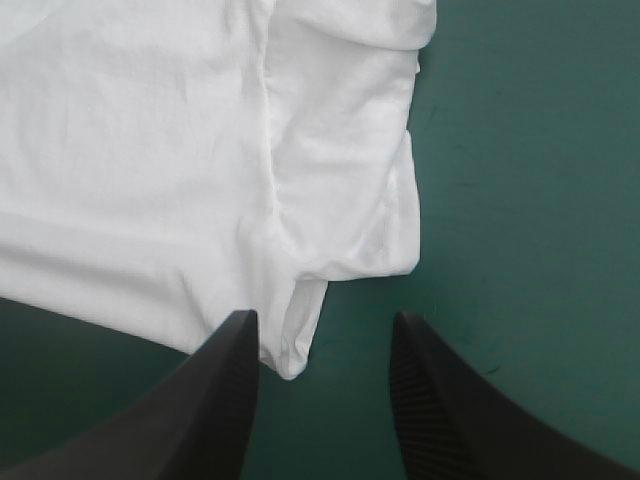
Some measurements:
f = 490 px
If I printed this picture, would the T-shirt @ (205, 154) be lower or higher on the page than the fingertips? The T-shirt @ (205, 154) is higher in the picture.
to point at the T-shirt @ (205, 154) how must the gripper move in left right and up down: 7.0 centimeters left and 0.3 centimeters up in the gripper's own frame.
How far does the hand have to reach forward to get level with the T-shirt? The T-shirt: 18.9 centimeters.
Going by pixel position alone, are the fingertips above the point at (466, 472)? Yes.
